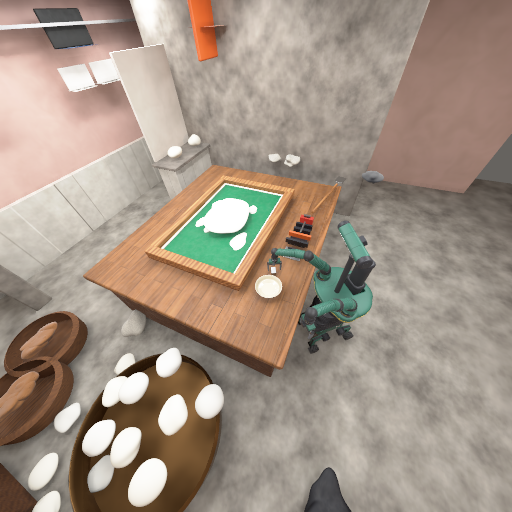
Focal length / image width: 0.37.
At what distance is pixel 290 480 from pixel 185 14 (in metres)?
5.504

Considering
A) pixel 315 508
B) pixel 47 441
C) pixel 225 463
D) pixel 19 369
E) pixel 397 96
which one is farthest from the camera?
pixel 397 96

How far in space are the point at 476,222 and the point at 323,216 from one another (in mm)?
3263

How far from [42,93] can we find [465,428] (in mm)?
6551

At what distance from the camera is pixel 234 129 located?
12.220 ft

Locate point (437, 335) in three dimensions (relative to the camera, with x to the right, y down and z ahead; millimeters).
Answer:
(2195, 962, 2518)

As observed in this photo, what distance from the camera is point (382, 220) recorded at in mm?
3911

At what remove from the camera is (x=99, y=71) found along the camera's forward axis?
3.389 metres

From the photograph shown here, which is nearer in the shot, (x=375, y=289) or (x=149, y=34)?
(x=375, y=289)

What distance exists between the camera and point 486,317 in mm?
2634

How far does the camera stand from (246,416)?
2.093 metres

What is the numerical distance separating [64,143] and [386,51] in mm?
4767

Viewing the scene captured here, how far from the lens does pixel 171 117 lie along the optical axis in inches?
146.79

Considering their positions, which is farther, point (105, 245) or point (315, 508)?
point (105, 245)

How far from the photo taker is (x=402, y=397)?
2137 mm

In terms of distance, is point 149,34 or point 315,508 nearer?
point 315,508

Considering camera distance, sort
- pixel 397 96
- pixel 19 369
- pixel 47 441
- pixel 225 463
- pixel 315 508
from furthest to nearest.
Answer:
pixel 397 96
pixel 19 369
pixel 47 441
pixel 225 463
pixel 315 508

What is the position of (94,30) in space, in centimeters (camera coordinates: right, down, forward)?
(-261.0, -364.4, 336.5)

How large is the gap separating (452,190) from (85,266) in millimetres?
7231

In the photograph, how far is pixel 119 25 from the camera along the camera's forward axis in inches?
143.78

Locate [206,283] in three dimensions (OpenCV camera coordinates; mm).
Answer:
(-506, 281, 2130)

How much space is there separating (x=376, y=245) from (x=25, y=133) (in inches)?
220.29

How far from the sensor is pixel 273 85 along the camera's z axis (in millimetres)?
3023
